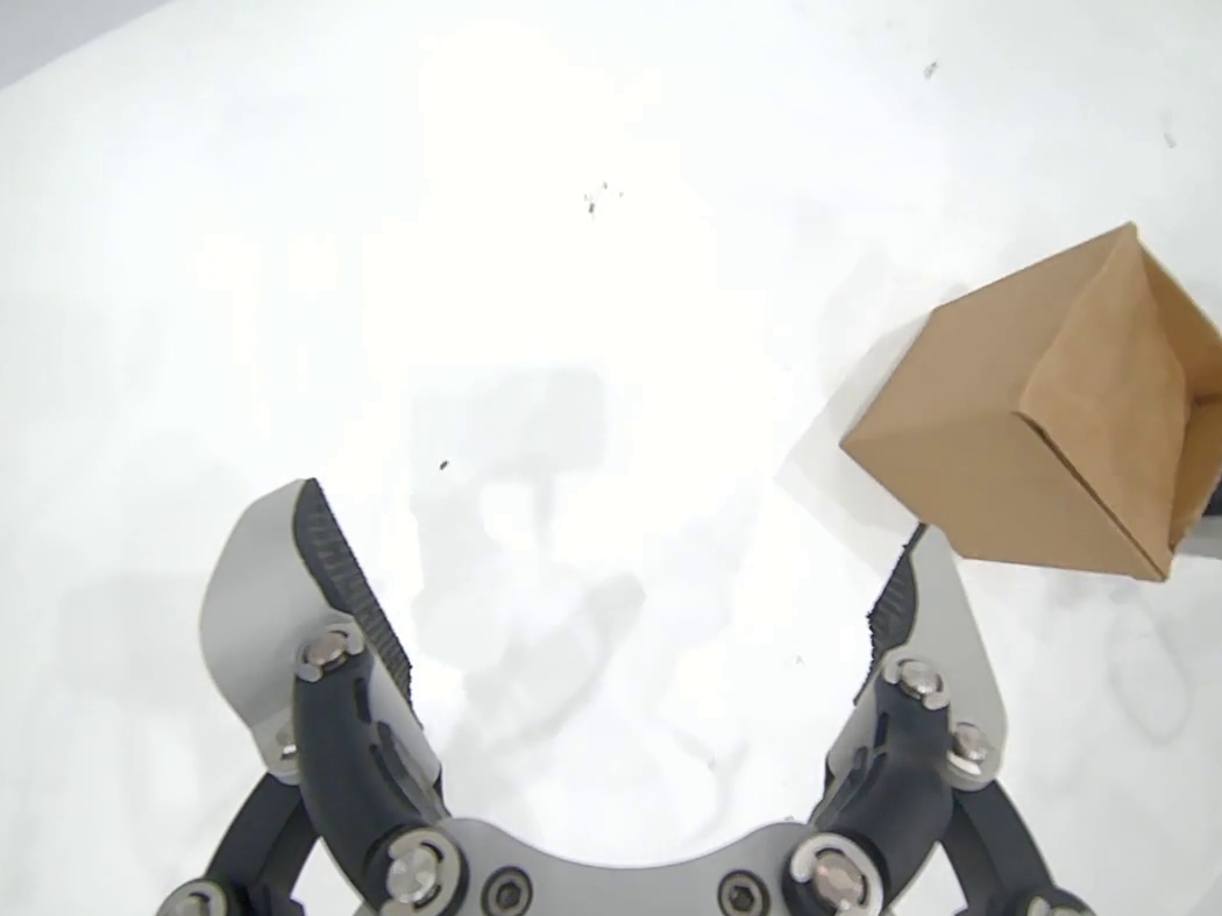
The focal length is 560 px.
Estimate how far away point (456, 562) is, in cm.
19.3
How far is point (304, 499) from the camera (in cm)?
9.6
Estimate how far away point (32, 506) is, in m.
0.17
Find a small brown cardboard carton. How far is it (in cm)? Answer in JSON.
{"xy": [1064, 416], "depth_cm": 15.6}
